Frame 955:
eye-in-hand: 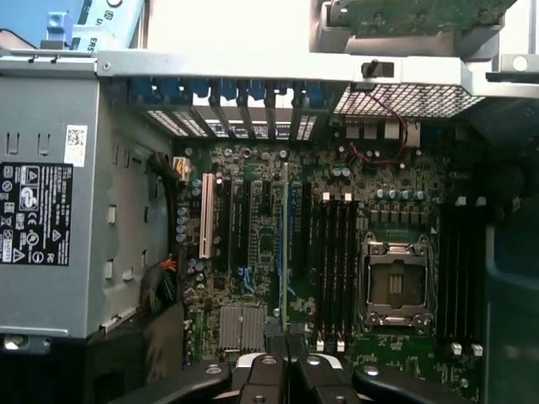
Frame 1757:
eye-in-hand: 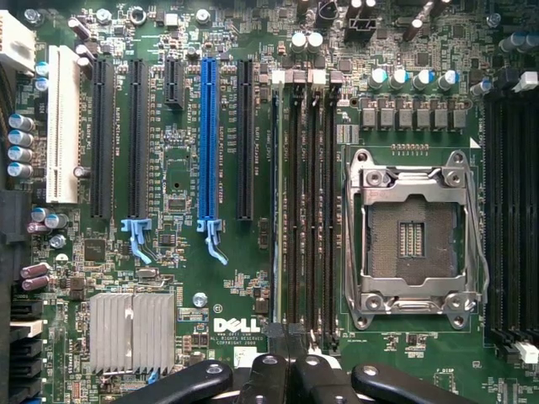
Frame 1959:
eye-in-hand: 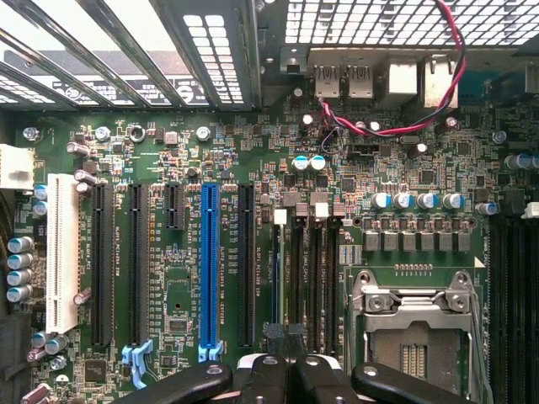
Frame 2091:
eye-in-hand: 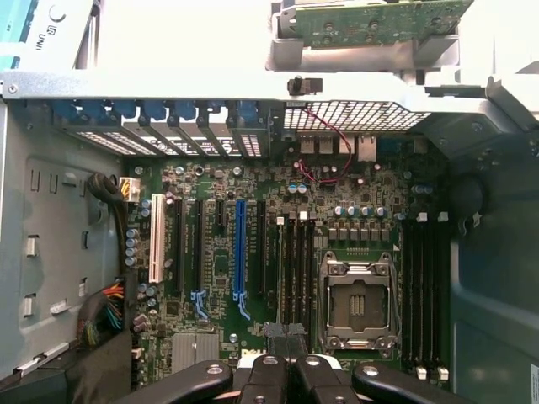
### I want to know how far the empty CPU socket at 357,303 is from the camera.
32.6 centimetres

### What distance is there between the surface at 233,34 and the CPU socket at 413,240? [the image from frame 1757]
16.0 centimetres

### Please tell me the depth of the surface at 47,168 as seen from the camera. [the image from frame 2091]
22.8 centimetres

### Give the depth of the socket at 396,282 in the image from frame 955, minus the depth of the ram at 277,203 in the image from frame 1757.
15.1 centimetres

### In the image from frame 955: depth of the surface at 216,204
34.8 centimetres

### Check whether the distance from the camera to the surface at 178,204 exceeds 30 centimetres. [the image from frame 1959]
No

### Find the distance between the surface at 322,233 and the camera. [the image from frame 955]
34.3 centimetres

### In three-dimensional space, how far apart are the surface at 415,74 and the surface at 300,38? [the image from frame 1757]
7.2 centimetres

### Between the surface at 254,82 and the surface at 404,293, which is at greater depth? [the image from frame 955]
The surface at 404,293

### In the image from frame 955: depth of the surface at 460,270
33.9 centimetres

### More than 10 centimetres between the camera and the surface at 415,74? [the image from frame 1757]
Yes

